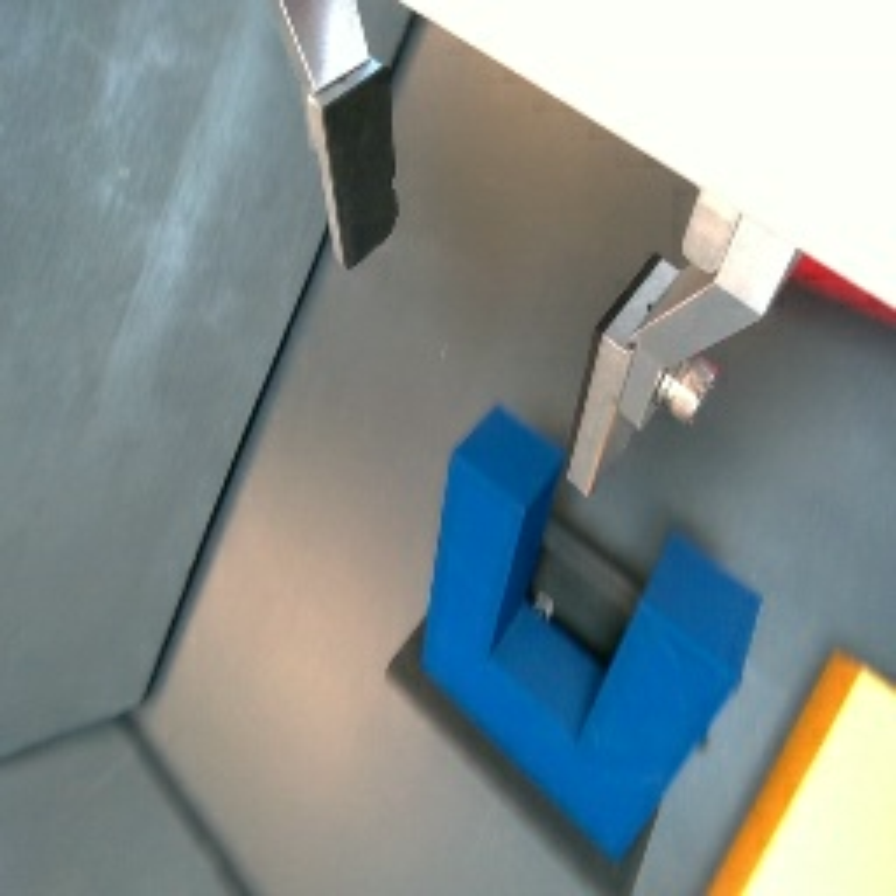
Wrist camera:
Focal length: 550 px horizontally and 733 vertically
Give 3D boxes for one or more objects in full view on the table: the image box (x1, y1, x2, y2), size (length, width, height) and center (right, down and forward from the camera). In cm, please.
blue U-shaped block: [424, 410, 760, 858], [9.8, 9.2, 9.3], [4.5, 5.5, 21.4] cm

